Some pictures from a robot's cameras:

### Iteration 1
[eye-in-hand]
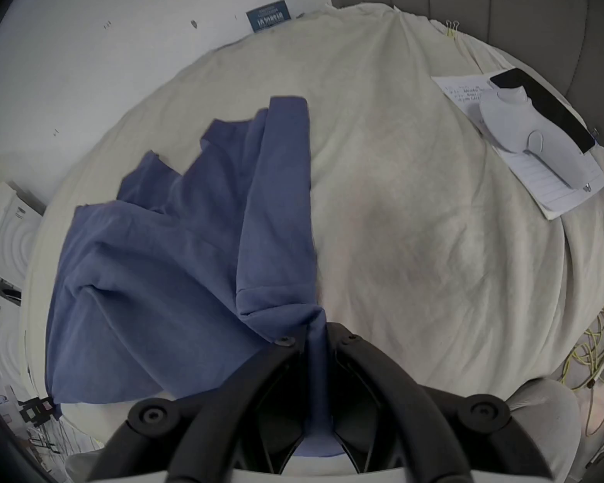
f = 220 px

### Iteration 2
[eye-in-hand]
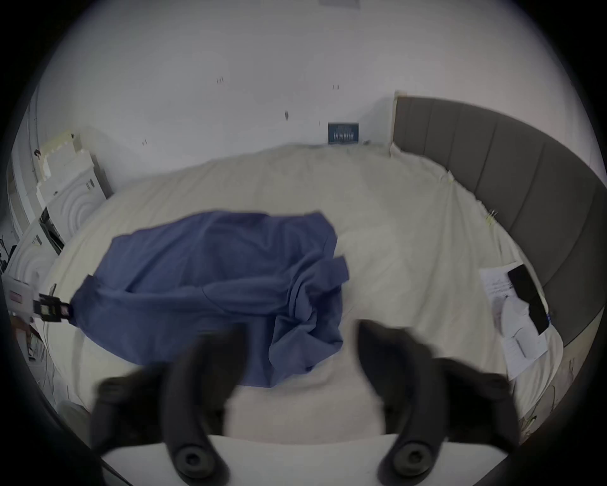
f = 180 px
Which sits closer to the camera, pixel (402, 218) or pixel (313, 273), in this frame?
pixel (313, 273)
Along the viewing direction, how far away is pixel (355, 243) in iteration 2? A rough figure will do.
30cm
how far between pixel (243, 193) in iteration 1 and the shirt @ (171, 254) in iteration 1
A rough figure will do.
9cm
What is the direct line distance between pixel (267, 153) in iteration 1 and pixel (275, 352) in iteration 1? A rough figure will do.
16cm
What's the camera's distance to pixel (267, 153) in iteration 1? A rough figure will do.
18cm
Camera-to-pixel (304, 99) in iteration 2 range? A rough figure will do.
75cm
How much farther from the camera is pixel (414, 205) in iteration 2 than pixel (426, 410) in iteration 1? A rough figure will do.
31cm
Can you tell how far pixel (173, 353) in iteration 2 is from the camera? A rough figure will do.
17cm
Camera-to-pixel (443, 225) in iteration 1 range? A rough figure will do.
13cm
